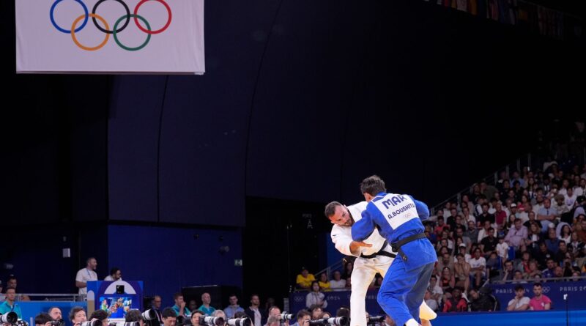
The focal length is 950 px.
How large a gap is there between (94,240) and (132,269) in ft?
3.97

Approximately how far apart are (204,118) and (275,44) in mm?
2854

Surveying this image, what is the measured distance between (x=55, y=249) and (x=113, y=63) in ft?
23.2

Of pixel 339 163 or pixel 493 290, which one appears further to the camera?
pixel 339 163

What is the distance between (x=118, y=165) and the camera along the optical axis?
23.6 metres

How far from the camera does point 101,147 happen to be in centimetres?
2338

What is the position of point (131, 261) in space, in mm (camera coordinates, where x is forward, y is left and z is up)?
(24062, 4093, -2506)

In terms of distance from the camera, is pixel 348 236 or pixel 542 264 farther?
pixel 542 264

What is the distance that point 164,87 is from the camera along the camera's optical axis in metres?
24.0

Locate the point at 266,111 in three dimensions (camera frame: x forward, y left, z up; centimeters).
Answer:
(2658, 75, 144)

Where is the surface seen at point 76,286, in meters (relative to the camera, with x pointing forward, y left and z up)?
(23.05, 5.25, -2.99)

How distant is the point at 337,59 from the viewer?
27719mm

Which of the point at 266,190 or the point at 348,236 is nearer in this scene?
the point at 348,236

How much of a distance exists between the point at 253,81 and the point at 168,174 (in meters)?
3.53

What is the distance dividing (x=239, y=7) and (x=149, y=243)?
6.55m

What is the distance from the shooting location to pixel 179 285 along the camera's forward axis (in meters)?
25.2

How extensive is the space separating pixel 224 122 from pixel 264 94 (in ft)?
4.80

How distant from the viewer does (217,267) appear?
26344 mm

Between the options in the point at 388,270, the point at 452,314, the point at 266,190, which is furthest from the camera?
the point at 266,190

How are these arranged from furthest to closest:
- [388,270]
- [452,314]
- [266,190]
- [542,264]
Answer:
[266,190], [542,264], [452,314], [388,270]

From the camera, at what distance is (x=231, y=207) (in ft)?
86.4

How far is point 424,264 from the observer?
430 inches

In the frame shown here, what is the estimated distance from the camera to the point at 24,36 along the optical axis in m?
19.3
